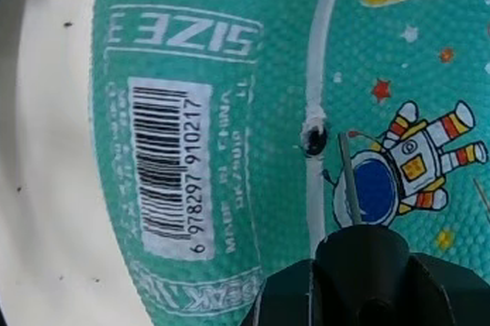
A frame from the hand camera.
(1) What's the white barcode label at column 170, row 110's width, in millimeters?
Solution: Maybe 12 mm.
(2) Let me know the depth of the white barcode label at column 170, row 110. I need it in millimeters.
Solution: That's 92 mm.
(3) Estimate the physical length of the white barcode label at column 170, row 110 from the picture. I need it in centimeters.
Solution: close to 3.1 cm
